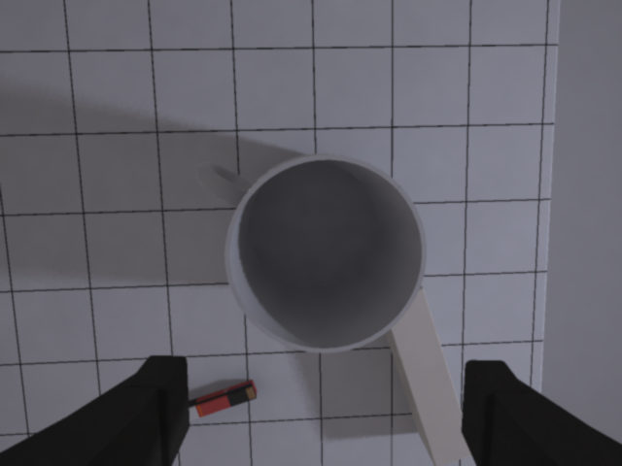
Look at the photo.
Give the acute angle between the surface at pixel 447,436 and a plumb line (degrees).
90°.
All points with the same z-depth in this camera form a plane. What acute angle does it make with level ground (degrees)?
10°.
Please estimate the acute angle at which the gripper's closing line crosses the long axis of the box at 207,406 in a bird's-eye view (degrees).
18°.
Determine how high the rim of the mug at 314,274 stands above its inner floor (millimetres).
101 mm.
